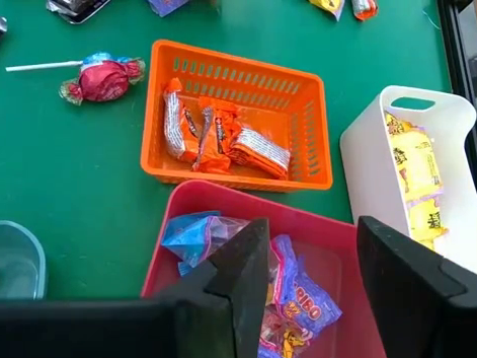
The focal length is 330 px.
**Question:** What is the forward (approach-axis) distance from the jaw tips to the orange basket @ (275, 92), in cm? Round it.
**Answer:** 24 cm

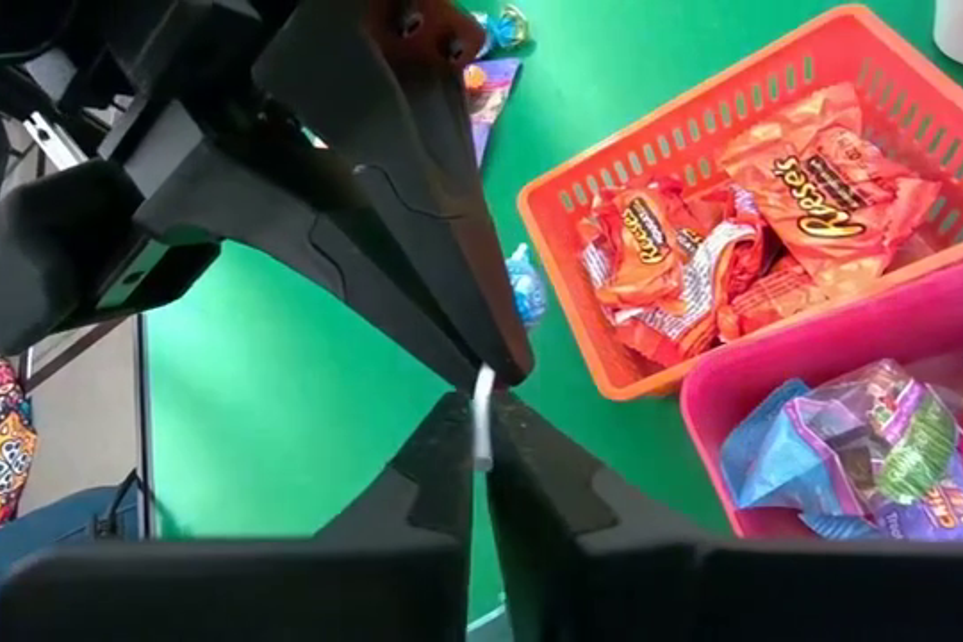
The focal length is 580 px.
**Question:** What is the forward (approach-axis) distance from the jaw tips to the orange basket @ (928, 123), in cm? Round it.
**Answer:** 12 cm

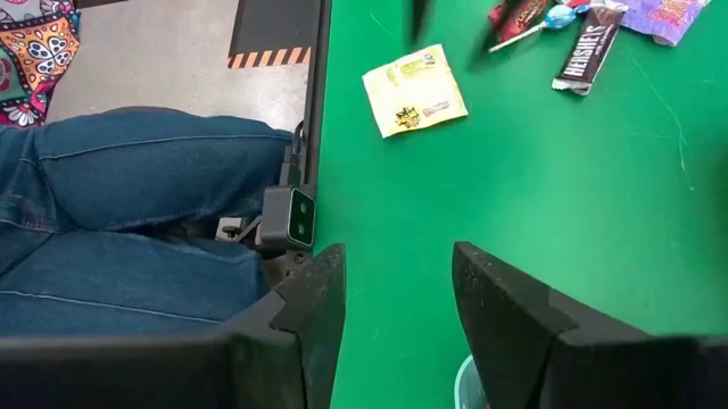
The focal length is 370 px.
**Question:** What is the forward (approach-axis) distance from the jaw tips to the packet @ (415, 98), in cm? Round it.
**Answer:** 26 cm

